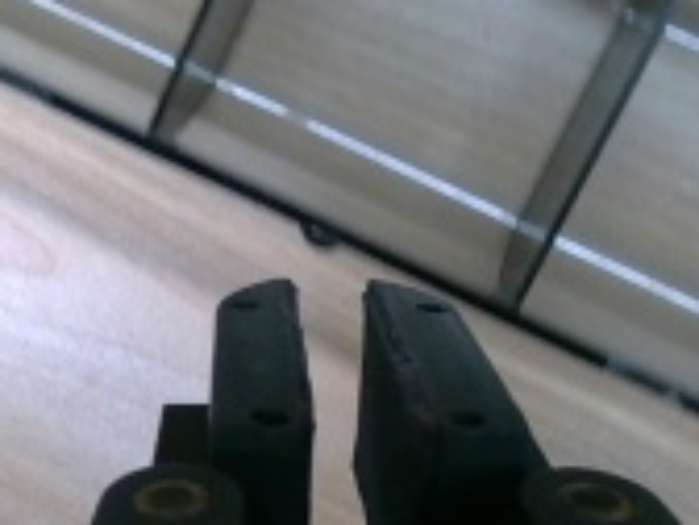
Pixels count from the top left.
Question: how far away is pixel x=676, y=410 from the camera in this shot
Answer: roughly 161 millimeters

Question: i need the depth for pixel x=530, y=2
Answer: roughly 156 millimeters

Question: the depth at the box at x=413, y=56?
Answer: roughly 157 millimeters

Question: Not the pixel distance, the real one: how far is pixel x=676, y=410 from the box at x=413, y=56?
Answer: roughly 75 millimeters

Question: what's the real distance pixel x=576, y=147 to pixel x=572, y=114
Answer: roughly 6 millimeters

Question: Camera distance of pixel x=430, y=327?
Answer: roughly 98 millimeters

Question: Estimate depth: pixel x=572, y=114.
Answer: roughly 157 millimeters

